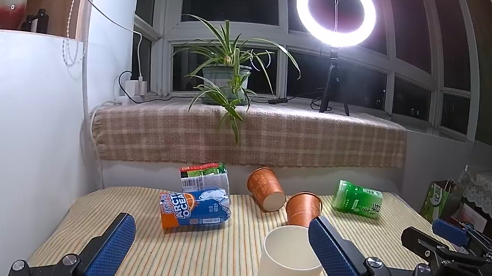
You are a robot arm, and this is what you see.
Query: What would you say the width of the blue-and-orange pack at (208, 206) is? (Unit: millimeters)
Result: 57 millimeters
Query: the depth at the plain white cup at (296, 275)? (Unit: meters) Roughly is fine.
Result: 0.17 meters
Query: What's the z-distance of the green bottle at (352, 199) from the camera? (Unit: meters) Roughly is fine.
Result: 0.39 meters
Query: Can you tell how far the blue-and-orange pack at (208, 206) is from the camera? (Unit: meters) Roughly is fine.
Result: 0.35 meters
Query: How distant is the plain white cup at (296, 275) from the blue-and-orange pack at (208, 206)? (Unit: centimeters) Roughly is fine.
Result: 20 centimeters
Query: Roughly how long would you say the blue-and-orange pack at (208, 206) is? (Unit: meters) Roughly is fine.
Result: 0.12 meters
